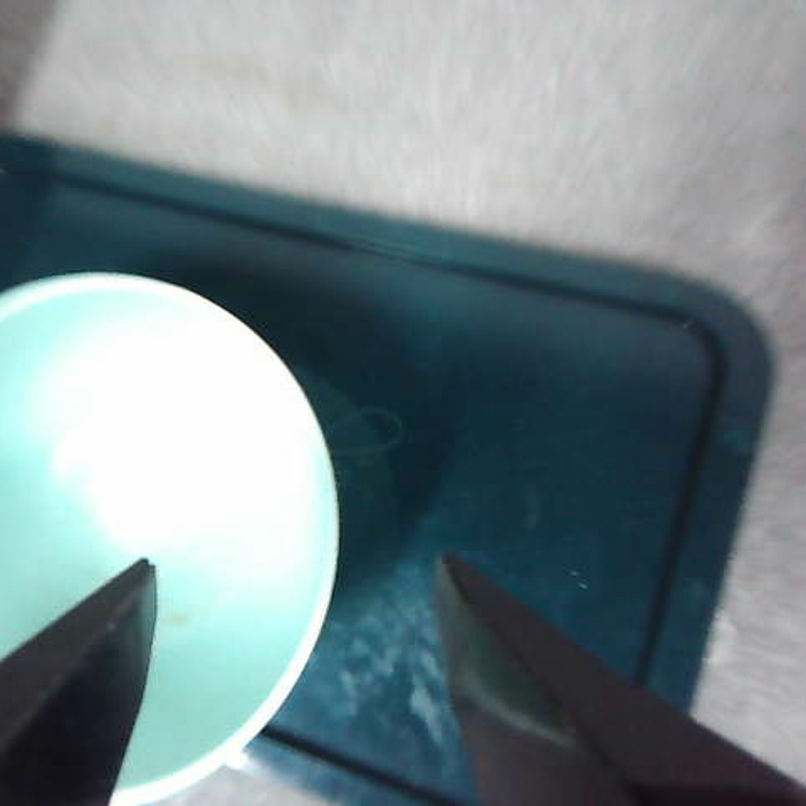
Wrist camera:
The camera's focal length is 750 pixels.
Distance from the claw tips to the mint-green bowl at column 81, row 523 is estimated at 126 millimeters.
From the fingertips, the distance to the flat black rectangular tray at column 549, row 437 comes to 114 millimeters.
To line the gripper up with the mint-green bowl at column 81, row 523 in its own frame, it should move 65 millimeters to the left and 46 millimeters down.
